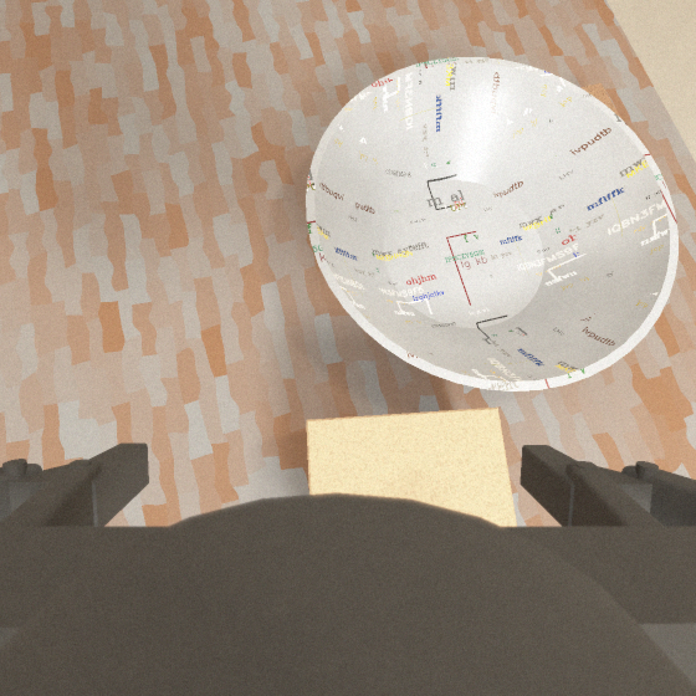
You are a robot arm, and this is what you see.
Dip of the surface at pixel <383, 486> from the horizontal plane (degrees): 0°
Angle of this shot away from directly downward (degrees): 15°
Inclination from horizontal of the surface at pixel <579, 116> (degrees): 57°
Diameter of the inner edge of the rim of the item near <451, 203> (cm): 18.2 centimeters
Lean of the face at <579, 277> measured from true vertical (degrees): 44°
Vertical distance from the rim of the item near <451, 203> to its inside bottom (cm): 4.8 centimeters
